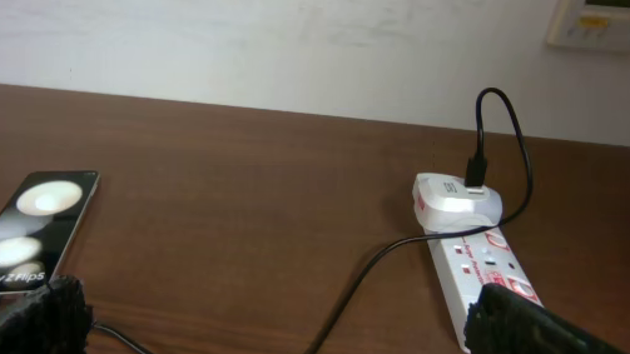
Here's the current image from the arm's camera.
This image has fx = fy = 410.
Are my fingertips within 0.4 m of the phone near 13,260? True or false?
true
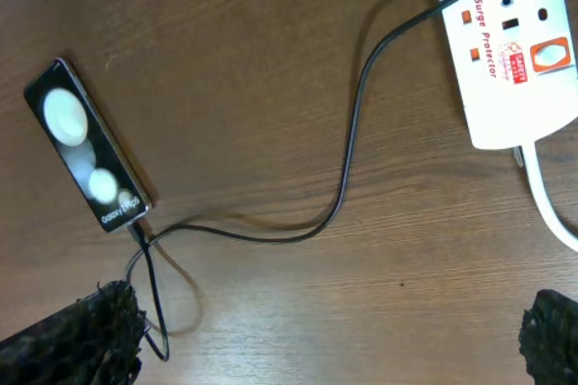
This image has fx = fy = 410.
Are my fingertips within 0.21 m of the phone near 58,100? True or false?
false
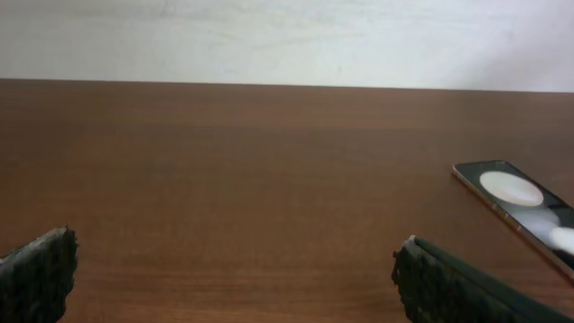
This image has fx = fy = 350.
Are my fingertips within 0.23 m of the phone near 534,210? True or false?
false
